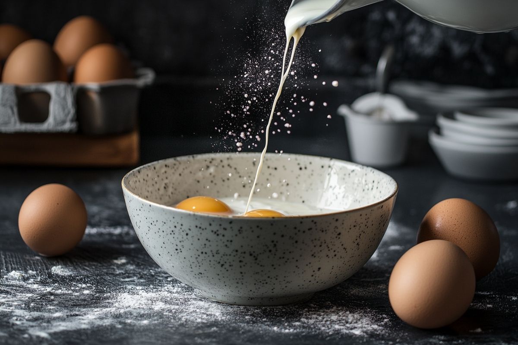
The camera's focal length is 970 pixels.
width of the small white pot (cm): 7
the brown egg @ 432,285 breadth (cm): 5
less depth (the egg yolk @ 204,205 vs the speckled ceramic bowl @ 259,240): speckled ceramic bowl
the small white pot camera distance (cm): 94
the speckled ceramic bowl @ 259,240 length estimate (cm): 14
